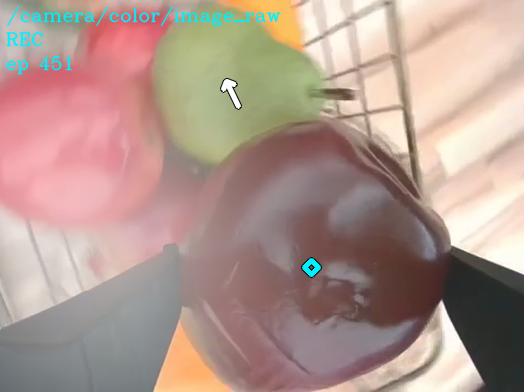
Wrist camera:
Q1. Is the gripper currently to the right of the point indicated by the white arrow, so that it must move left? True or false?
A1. True.

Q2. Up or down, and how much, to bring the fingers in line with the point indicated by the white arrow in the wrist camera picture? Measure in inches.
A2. 1.9 up

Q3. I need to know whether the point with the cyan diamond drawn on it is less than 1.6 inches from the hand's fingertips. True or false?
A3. True.

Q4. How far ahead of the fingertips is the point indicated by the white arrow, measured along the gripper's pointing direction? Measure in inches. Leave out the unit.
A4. 2.8

